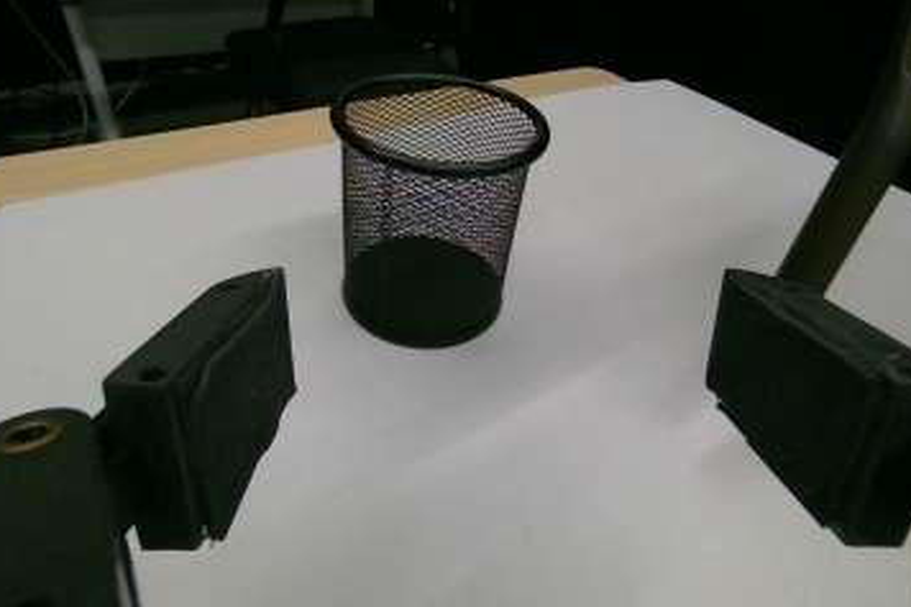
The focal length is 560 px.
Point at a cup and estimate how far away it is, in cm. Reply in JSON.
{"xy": [443, 137], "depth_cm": 26.4}
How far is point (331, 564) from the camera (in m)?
0.187
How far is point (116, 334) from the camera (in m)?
0.248
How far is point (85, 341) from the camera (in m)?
0.242
